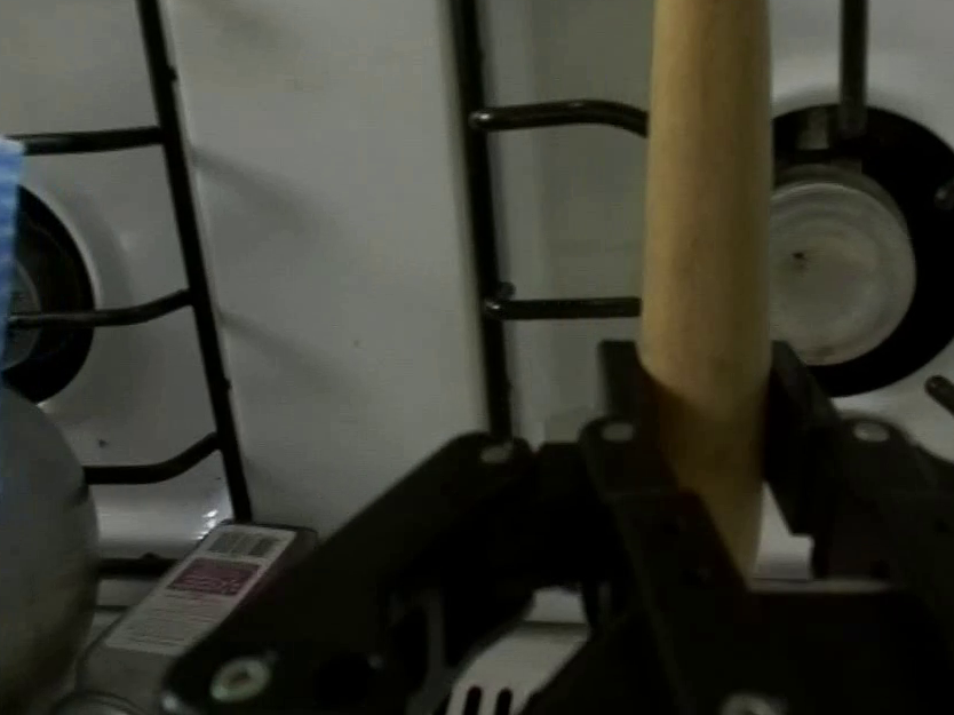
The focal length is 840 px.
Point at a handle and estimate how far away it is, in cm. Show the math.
Position in the image: (709, 144)
Edge pixels: (644, 233), (767, 234)
Apparent span = √((767 − 644)² + (234 − 233)²) = 123 px
Actual span ≈ 2.2 cm
Depth = focal length × actual span ÷ apparent span = 840 × 2.2 ÷ 123 = 15.0 cm
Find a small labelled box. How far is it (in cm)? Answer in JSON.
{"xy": [200, 588], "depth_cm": 27.8}
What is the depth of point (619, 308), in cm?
25.1
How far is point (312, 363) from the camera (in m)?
0.303
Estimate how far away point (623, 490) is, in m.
0.105
